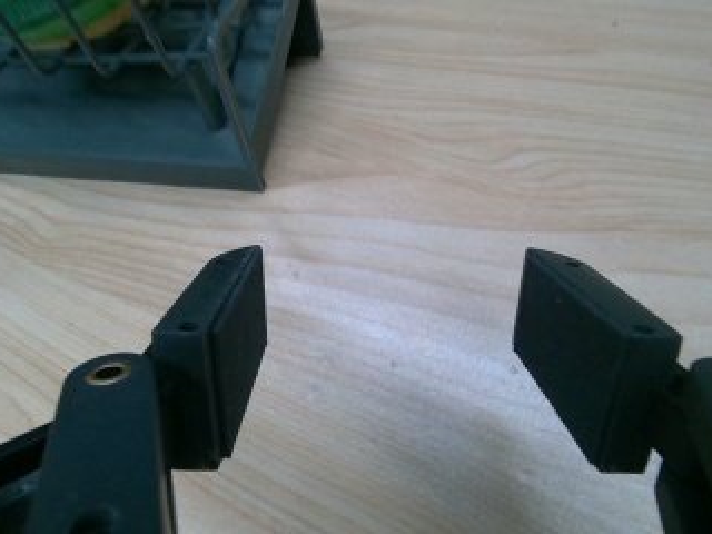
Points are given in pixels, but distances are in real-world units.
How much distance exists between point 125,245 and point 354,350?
0.100 meters

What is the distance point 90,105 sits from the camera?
20.2cm

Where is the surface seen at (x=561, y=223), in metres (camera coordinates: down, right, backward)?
(-0.014, 0.068, -0.161)

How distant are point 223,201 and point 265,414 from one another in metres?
0.088

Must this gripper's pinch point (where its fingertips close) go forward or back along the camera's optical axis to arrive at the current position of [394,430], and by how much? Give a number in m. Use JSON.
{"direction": "forward", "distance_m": 0.019}

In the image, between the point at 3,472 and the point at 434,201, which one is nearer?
the point at 3,472

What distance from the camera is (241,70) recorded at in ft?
0.617

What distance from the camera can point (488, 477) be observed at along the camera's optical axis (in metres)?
0.122

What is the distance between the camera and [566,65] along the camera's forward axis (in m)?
0.206

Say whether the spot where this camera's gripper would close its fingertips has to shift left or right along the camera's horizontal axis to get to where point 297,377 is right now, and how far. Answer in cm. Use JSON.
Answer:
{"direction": "left", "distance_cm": 2.6}

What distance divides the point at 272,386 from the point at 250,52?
13.0 centimetres

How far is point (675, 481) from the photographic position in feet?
0.219

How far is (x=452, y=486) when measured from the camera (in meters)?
0.122

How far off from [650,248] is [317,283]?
106mm

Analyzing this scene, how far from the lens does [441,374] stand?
13.8cm

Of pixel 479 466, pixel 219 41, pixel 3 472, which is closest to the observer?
pixel 3 472

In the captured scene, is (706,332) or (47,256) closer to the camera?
(706,332)

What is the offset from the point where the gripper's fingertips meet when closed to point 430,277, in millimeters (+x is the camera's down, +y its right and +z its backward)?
(-3, 16, -43)

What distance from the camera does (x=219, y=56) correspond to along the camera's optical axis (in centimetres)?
15.9

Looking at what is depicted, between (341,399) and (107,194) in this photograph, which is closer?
(341,399)

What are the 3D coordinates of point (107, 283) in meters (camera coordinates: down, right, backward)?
(0.006, -0.089, -0.173)

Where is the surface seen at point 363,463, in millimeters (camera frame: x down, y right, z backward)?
(52, 2, -128)

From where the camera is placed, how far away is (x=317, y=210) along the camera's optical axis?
0.179m

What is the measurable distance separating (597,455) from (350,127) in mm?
158

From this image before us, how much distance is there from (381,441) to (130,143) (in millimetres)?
151

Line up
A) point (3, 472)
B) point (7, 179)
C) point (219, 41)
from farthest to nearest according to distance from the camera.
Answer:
1. point (7, 179)
2. point (219, 41)
3. point (3, 472)

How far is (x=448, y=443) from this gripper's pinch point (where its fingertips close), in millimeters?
46
